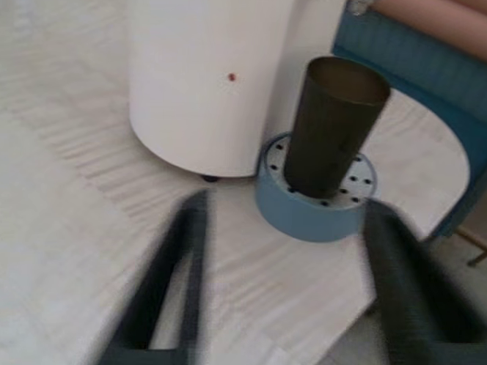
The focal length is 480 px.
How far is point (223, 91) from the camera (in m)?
0.439
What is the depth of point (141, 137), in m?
0.522
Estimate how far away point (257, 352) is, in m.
0.400
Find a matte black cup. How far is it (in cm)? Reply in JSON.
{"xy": [353, 107], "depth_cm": 38.6}
